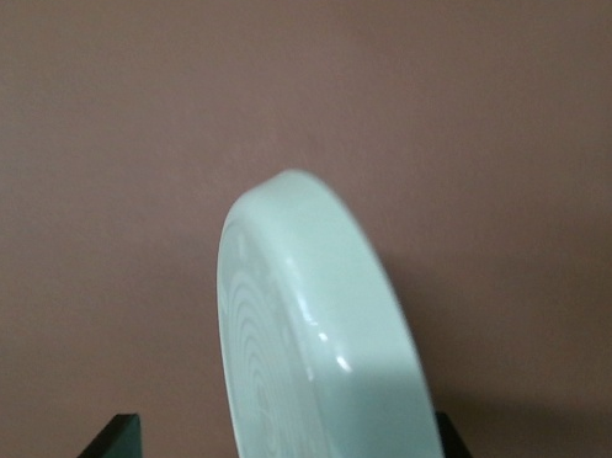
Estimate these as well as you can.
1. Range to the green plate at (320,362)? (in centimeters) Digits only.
10.8
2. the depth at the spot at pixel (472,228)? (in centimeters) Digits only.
26.7
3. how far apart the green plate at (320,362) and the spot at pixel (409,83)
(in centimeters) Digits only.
21.3
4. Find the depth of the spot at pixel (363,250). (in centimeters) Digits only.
11.8
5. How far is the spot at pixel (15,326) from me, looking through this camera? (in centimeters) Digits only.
29.5
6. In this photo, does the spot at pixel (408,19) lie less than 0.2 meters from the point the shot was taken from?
no
